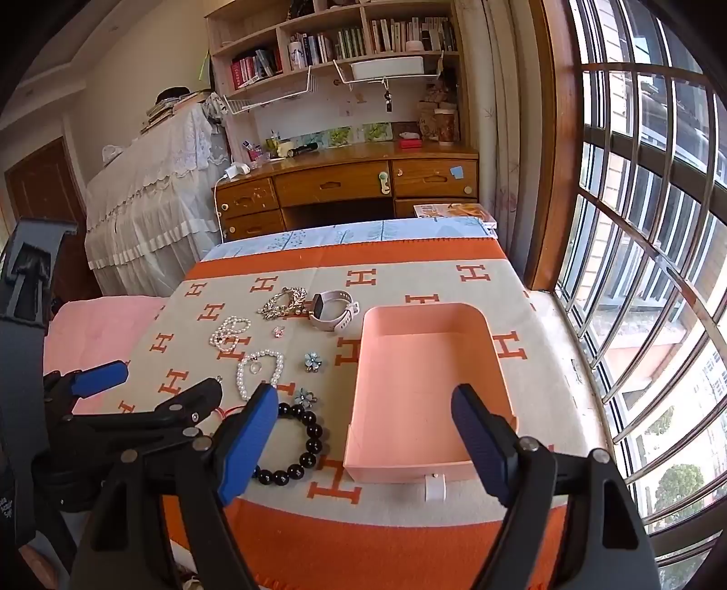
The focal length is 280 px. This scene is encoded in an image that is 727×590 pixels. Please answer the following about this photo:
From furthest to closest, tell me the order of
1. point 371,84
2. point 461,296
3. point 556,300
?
point 371,84, point 556,300, point 461,296

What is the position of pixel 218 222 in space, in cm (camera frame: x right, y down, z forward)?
(-77.7, -47.9, 127.6)

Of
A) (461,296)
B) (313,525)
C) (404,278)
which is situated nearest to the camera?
(313,525)

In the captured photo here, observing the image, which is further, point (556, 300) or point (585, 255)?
point (556, 300)

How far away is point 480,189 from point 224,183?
3.630 feet

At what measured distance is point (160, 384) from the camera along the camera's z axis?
12.44 inches

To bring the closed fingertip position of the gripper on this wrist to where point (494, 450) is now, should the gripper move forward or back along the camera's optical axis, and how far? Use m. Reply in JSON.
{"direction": "back", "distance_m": 0.056}

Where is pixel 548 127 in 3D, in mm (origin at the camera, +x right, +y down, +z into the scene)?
(529, -534, 535)

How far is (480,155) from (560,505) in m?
1.04

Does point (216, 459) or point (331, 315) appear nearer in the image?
point (216, 459)

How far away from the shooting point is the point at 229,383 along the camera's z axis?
307mm

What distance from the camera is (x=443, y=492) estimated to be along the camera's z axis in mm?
165

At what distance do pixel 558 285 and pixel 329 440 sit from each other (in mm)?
957

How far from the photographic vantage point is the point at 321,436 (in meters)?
0.25

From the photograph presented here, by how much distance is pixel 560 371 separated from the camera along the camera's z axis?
0.25 meters

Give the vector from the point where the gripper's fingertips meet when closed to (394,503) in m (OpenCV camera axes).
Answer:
(0.023, 0.121, 0.059)

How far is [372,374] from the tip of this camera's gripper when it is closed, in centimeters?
16.3

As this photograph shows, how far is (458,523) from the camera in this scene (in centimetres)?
16.5

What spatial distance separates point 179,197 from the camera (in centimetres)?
104.8

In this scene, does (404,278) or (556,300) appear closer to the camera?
(404,278)

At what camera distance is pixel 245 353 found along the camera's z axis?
34.5 cm

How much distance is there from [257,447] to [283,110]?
1.73 metres

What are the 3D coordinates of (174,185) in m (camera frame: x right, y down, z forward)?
(-0.956, -0.638, 1.047)

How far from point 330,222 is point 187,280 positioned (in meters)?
0.79

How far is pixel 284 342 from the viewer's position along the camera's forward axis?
0.35m

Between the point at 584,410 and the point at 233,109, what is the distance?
72.63 inches

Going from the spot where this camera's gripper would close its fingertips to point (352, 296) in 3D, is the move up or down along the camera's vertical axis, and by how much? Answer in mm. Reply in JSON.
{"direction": "up", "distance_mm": 61}
